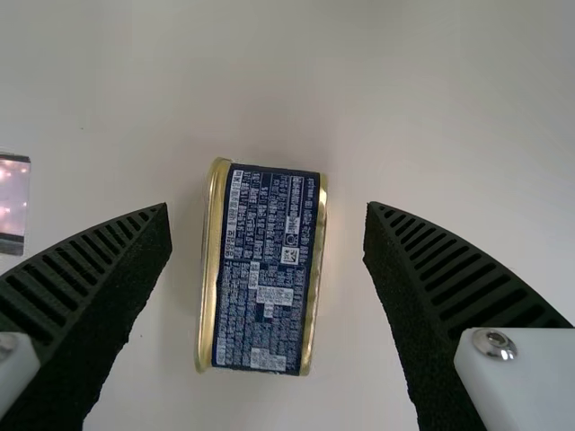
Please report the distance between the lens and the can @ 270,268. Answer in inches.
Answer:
5.8
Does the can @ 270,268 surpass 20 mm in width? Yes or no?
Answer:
yes
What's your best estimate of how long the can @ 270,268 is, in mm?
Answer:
89
